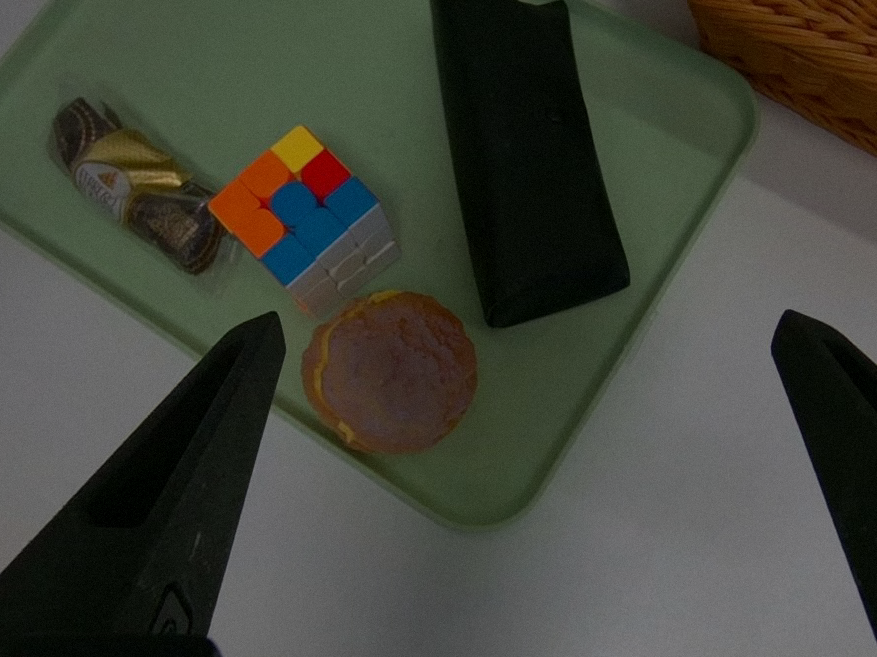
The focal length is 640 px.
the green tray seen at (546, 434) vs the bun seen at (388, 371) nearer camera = the bun
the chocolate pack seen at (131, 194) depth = 31.1 cm
